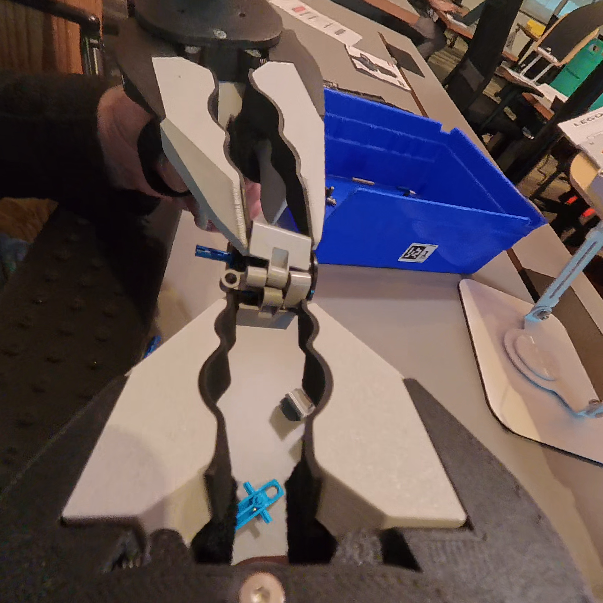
**Question:** Quick one: the surface at x=128, y=194 or the surface at x=207, y=406, which is farther out from the camera?
**Answer:** The surface at x=128, y=194.

**Question:** How long would a straight line from the surface at x=207, y=406 to the surface at x=411, y=276 be? Report lengths in cm. Round it.
**Answer:** Around 44 centimeters.

**Question:** Give the depth of the surface at x=550, y=168 relative to the camera. Report lengths in cm. Round it.
**Answer:** Around 315 centimeters.

**Question:** From the camera's point of view, is the surface at x=567, y=149 or the surface at x=411, y=276 farther away?
**Answer:** The surface at x=567, y=149.

**Question:** What depth would a depth sensor at the camera report for the surface at x=122, y=465? Report lengths in cm. Round it.
**Answer:** Around 7 centimeters.

**Question:** Please tell me the depth of the surface at x=0, y=3 as seen from the camera. Report lengths in cm. Round it.
**Answer:** Around 50 centimeters.

